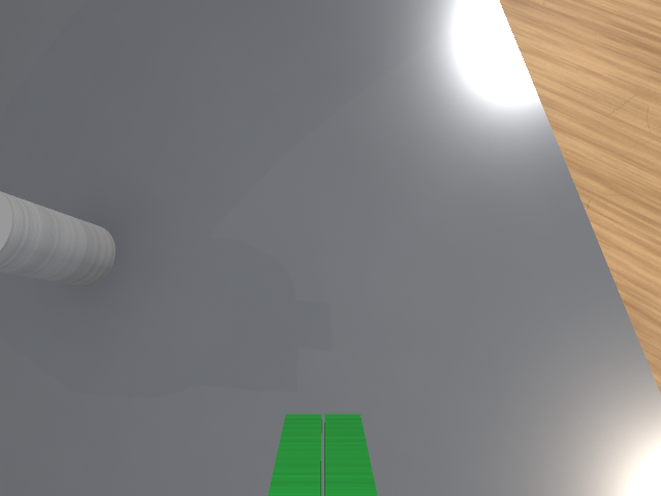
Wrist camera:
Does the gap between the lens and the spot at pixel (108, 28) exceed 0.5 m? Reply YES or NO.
NO
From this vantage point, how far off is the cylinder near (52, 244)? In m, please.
~0.204 m
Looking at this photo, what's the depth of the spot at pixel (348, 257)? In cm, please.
~21.1 cm
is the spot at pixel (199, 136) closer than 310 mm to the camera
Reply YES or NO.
YES
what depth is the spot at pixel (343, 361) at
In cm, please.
~20.3 cm
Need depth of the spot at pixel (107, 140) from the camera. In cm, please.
~25.5 cm
